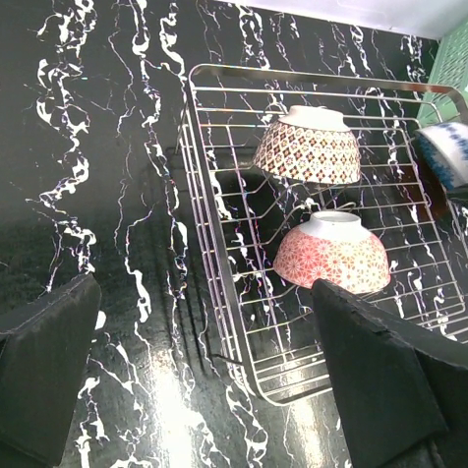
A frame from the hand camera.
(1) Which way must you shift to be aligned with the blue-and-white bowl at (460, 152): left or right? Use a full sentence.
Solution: Measured against the claw, the blue-and-white bowl at (460, 152) lies right.
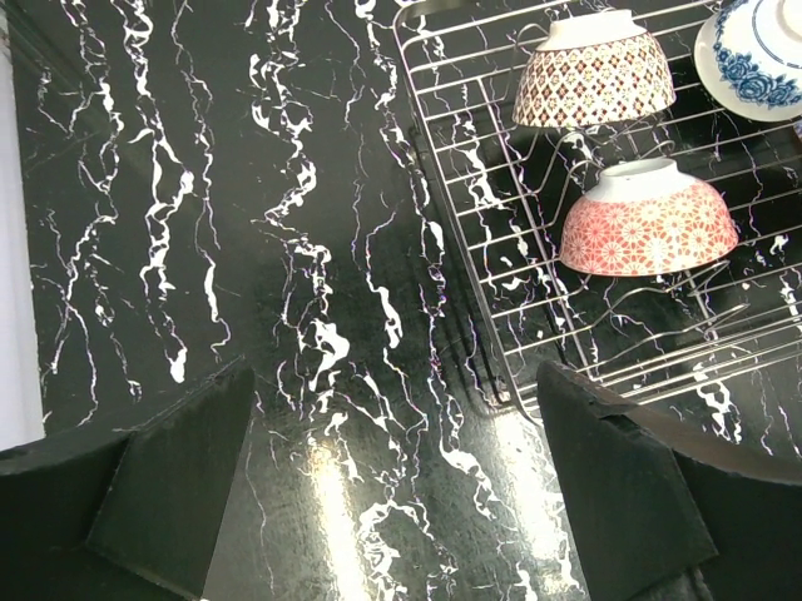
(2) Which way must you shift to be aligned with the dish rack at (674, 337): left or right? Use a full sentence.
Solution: Measured against the claw, the dish rack at (674, 337) lies right.
